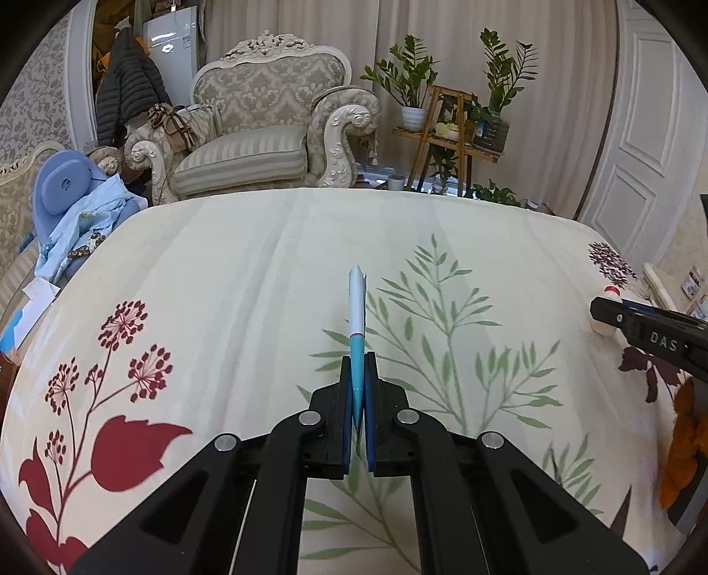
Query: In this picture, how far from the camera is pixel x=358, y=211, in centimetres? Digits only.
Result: 26.6
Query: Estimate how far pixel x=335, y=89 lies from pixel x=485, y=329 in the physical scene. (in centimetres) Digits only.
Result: 119.5
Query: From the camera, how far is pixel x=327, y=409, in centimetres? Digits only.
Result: 8.4
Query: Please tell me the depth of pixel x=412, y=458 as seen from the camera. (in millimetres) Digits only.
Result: 63
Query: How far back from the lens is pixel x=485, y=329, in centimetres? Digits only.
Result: 16.6
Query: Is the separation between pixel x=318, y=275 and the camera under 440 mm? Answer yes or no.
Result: Yes.
